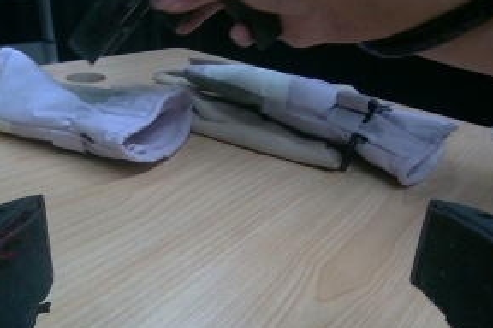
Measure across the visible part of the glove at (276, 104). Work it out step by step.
Actual size ≈ 23.4 cm
Endpoints: (183, 75), (439, 156)
Apparent size = √((439 - 183)² + (156 - 75)²) = 269 px
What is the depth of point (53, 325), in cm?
15.5
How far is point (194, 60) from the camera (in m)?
0.584
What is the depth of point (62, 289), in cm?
17.2
